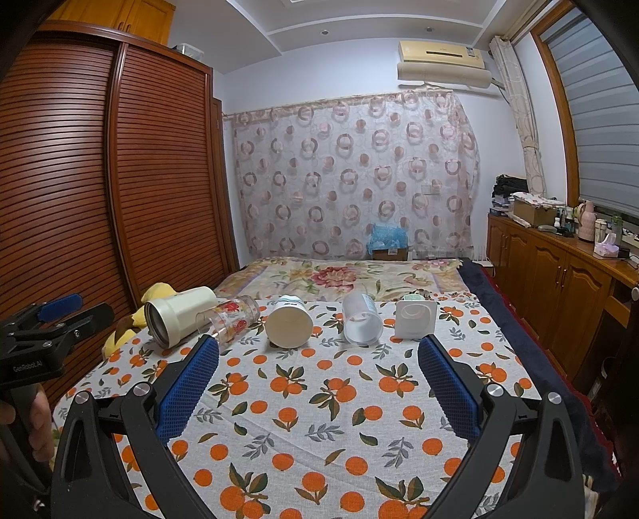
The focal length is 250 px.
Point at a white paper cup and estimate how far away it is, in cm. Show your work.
Pixel: (289, 323)
Edges: (271, 311), (311, 335)
Size in the image = √((311 − 271)² + (335 − 311)²) = 47 px
Real size ≈ 7.0 cm
Distance from the camera = focal length × real size ÷ size in the image = 250 × 7.0 ÷ 47 = 37.2 cm
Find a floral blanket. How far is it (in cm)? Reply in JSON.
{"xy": [311, 280], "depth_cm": 136.6}
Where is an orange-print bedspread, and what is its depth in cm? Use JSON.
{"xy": [331, 428], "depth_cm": 21.9}
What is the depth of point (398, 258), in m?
1.981
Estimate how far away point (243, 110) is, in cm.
208.0
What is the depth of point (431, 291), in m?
1.085
